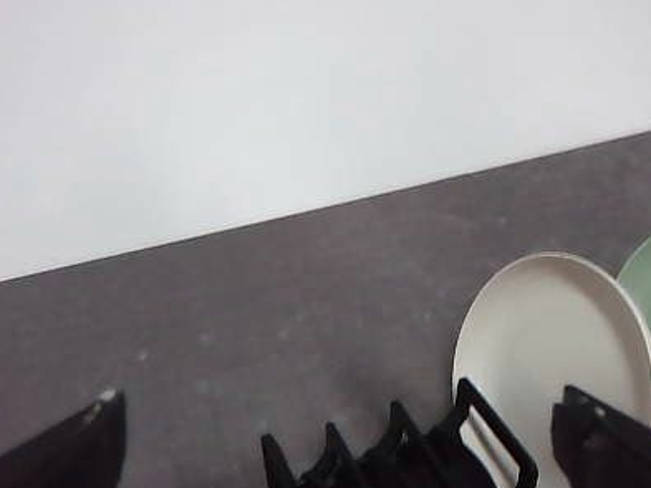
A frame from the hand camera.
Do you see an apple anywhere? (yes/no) no
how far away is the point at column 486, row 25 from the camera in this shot ~92 centimeters
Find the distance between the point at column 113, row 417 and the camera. ~12 centimeters
